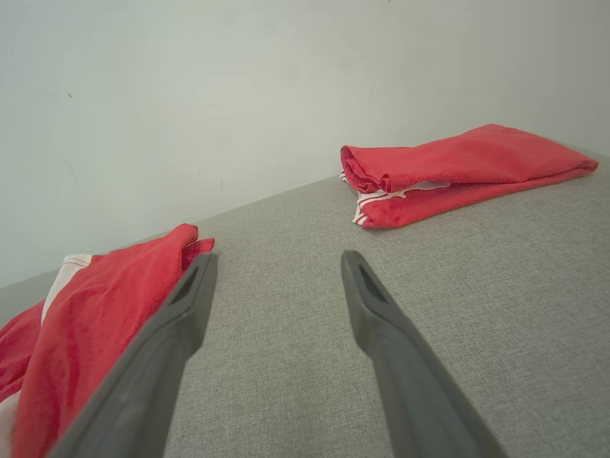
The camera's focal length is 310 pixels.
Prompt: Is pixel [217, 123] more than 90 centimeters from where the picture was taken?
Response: no

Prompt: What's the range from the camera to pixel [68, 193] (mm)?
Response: approximately 622 millimeters

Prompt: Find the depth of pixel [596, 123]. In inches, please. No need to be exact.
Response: approximately 25 inches

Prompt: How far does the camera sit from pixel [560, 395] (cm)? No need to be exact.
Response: approximately 15 centimeters

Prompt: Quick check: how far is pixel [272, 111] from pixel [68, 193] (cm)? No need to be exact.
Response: approximately 45 centimeters

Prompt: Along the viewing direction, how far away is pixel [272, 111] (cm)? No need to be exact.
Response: approximately 59 centimeters

